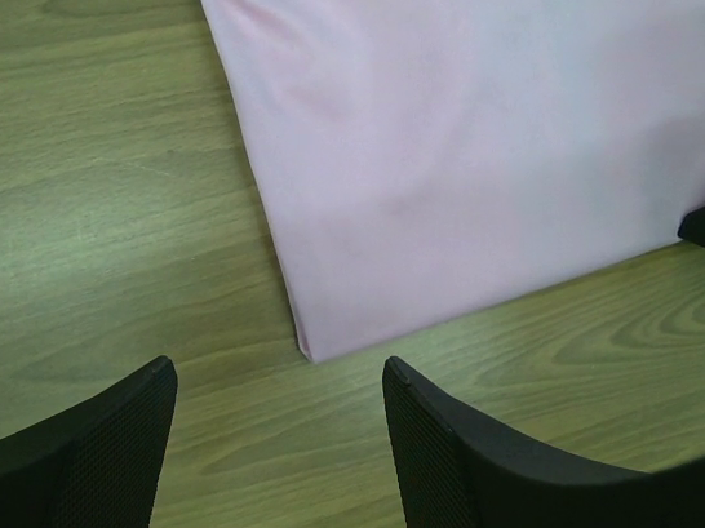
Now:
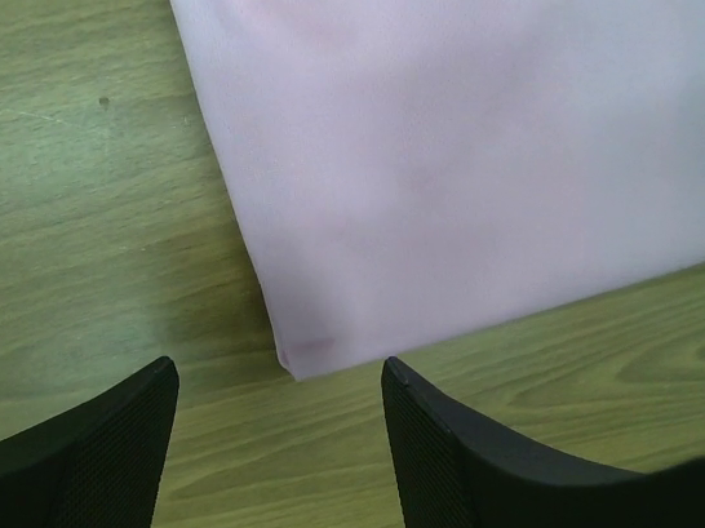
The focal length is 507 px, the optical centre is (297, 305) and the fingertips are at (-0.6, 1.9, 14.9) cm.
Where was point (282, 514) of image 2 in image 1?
[296, 487]
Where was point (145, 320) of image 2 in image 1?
[191, 315]
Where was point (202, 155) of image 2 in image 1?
[239, 189]
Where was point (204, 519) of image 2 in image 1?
[232, 492]
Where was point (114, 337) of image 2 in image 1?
[166, 329]
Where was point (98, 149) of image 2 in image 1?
[164, 185]
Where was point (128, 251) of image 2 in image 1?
[181, 260]
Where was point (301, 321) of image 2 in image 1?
[318, 312]
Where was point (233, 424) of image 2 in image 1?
[258, 402]
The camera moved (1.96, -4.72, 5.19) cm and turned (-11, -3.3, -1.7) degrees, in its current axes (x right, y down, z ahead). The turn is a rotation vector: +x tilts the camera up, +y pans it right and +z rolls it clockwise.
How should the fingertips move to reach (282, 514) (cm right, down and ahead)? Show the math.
Same point in image 1: (296, 487)
Lens distortion: small
With the camera's turn undone = (296, 487) rotated by (11, 3.3, 1.7) degrees = (321, 383)
Shift in y = 383 − 514 = -131 px
Pixels from centre = 383 − 305 = 78 px
Depth = (focal length × move down − pixels from centre × move ahead) ÷ shift = (507 × (-4.72) − 78 × 5.19) ÷ (-131) = (-2393.04 − 404.82) ÷ (-131) = -2797.86 ÷ (-131) = 21.4 cm
Right of the camera = (x − centre x) × depth ÷ focal length = (282 − 297) × 21.4 ÷ 507 = -0.6 cm
Down from the camera = (y − centre y) × depth ÷ focal length = (514 − 305) × 21.4 ÷ 507 = 8.8 cm
Offset = (right, down, depth) − fingertips = (-0.6, 8.8, 21.4) − (-0.6, 1.9, 14.9) = (0.0, 6.9, 6.5) cm
Is that point where the fingertips would close? no
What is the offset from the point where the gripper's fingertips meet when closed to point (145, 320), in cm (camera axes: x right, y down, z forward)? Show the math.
Same point in image 1: (191, 315)
Lens distortion: small
With the camera's turn undone = (191, 315) rotated by (11, 3.3, 1.7) degrees = (221, 214)
Shift in y = 214 − 320 = -106 px
Pixels from centre = 214 − 305 = -91 px
Depth = (focal length × move down − pixels from centre × move ahead) ÷ shift = (507 × (-4.72) − (-91) × 5.19) ÷ (-106) = (-2393.04 − (-472.29)) ÷ (-106) = -1920.75 ÷ (-106) = 18.1 cm
Right of the camera = (x − centre x) × depth ÷ focal length = (145 − 297) × 18.1 ÷ 507 = -5.4 cm
Down from the camera = (y − centre y) × depth ÷ focal length = (320 − 305) × 18.1 ÷ 507 = 0.5 cm
Offset = (right, down, depth) − fingertips = (-5.4, 0.5, 18.1) − (-0.6, 1.9, 14.9) = (-4.8, -1.4, 3.2) cm
Is that point where the fingertips would close? no
